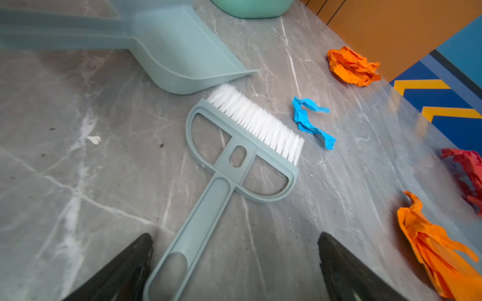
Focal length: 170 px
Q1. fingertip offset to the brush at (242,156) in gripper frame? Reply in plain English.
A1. 0.9 cm right, 1.2 cm up and 6.9 cm forward in the gripper frame.

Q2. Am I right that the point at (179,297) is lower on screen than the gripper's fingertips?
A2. Yes.

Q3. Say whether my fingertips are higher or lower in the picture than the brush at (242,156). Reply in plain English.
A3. The fingertips are lower in the picture.

